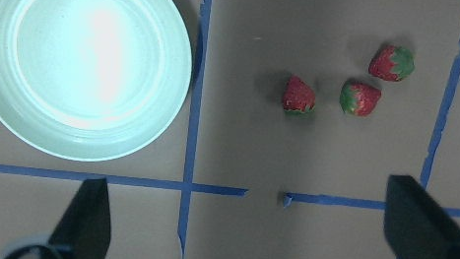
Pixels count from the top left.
[request] Which is larger in real life: the pale mint plate at (81,53) or the strawberry at (392,65)?
[reply] the pale mint plate
[request] The pale mint plate at (81,53) is where the strawberry at (392,65) has to end up. Which way does it move, left or right?
[reply] left
